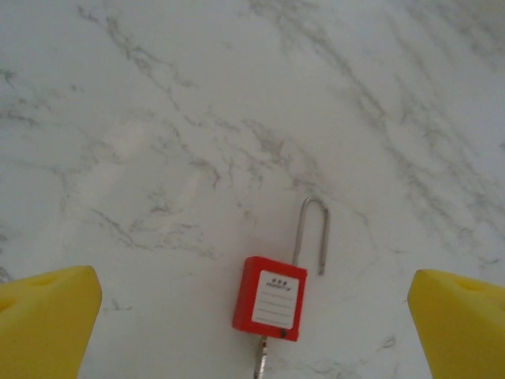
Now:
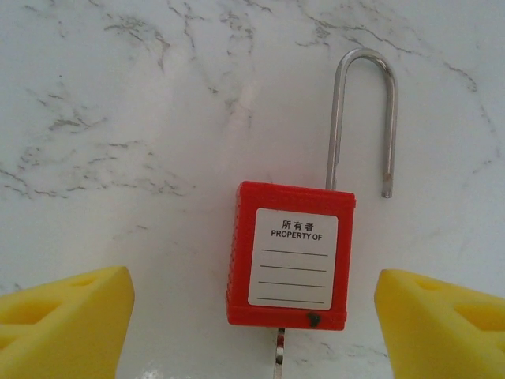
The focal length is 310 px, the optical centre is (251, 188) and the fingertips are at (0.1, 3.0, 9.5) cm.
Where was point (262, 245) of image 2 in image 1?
[261, 289]
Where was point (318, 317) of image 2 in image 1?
[285, 332]
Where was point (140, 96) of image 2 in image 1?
[201, 201]
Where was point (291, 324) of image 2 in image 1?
[271, 334]
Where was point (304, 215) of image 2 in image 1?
[283, 276]
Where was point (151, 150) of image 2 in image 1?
[202, 231]
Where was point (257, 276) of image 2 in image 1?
[257, 306]
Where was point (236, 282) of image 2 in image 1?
[246, 308]
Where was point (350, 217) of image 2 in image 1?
[304, 281]
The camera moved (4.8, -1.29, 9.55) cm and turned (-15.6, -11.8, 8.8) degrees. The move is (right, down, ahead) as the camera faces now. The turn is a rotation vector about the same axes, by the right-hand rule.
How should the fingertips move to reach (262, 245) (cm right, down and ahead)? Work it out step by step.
Match in image 1: (261, 289)
Lens distortion: small
Without the rotation = (261, 289) rotated by (15.6, 11.8, -8.8) degrees = (333, 195)
Parallax in x = 333 - 262 = 71 px
Pixels from centre = 333 - 251 = 82 px
Depth = (focal length · move right - pixels from centre · move ahead) / parallax = (310 · 4.8 - 82 · 9.55) / 71 = (1488 - 783.1) / 71 = 704.9 / 71 = 9.9 cm
Right of the camera = (x - centre x) · depth / focal length = (262 - 251) · 9.9 / 310 = 0.4 cm
Down from the camera = (y - centre y) · depth / focal length = (245 - 188) · 9.9 / 310 = 1.8 cm
From the fingertips = (right, down, depth) - fingertips = (0.4, 1.8, 9.9) - (0.1, 3.0, 9.5) = (0.3, -1.2, 0.4) cm
If I closed now, would that point be between the fingertips? maybe
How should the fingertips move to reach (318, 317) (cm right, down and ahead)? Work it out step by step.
Match in image 1: (285, 332)
Lens distortion: small
Without the rotation = (285, 332) rotated by (15.6, 11.8, -8.8) degrees = (362, 232)
Parallax in y = 232 - 317 = -85 px
Pixels from centre = 232 - 188 = 44 px
Depth = (focal length · move down - pixels from centre · move ahead) / parallax = (310 · (-1.29) - 44 · 9.55) / (-85) = (-399.9 - 420.2) / (-85) = -820.1 / (-85) = 9.6 cm
Right of the camera = (x - centre x) · depth / focal length = (318 - 251) · 9.6 / 310 = 2.1 cm
Down from the camera = (y - centre y) · depth / focal length = (317 - 188) · 9.6 / 310 = 4.0 cm
From the fingertips = (right, down, depth) - fingertips = (2.1, 4.0, 9.6) - (0.1, 3.0, 9.5) = (2.0, 1.0, 0.1) cm
If I closed now, would that point be between the fingertips? maybe
